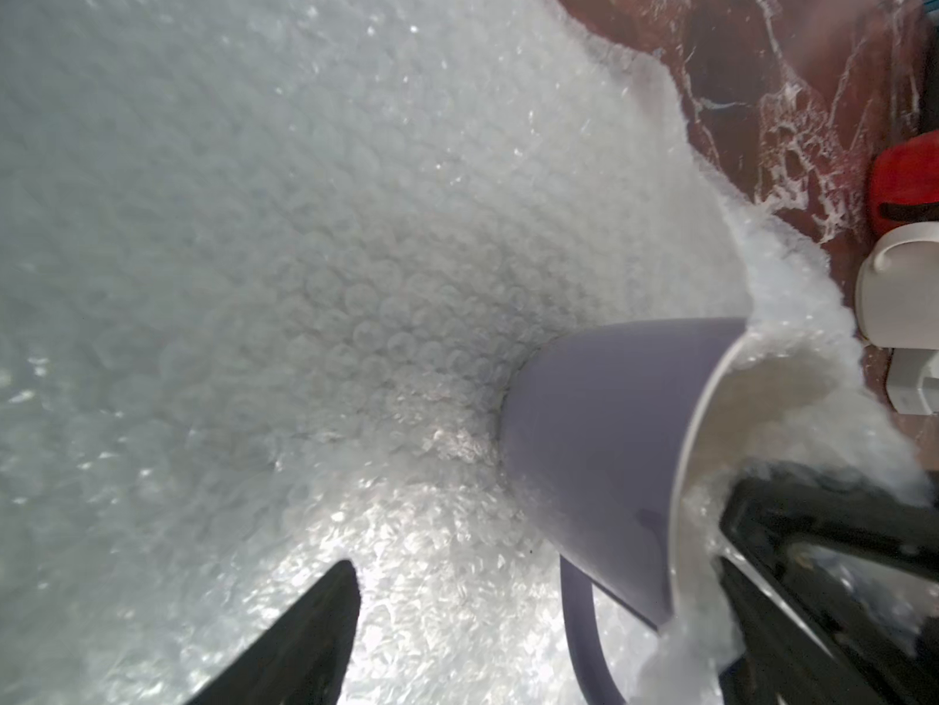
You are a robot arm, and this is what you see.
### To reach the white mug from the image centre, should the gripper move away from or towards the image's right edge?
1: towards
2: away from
1

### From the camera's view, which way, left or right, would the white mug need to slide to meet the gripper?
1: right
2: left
2

